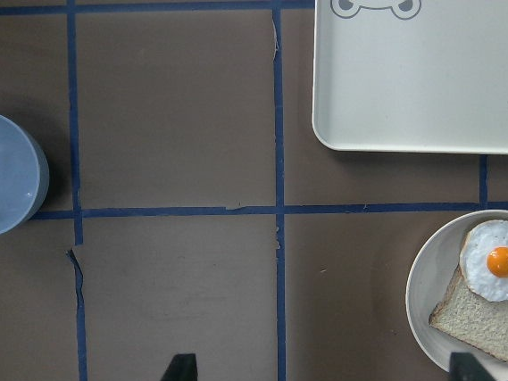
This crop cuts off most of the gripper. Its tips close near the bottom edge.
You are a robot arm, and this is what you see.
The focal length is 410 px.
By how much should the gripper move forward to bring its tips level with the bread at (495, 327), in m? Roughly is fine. About 0.31 metres along the axis.
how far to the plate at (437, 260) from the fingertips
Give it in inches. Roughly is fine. Estimated at 14 inches.
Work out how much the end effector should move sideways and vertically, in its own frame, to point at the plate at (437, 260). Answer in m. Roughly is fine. To center the plate at (437, 260) on the tool axis, the gripper moves 0.16 metres right and 0.03 metres down.
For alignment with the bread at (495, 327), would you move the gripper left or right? The bread at (495, 327)? right.
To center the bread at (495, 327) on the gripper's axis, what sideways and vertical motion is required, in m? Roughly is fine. It's 0.23 metres right and 0.11 metres down in the gripper's frame.
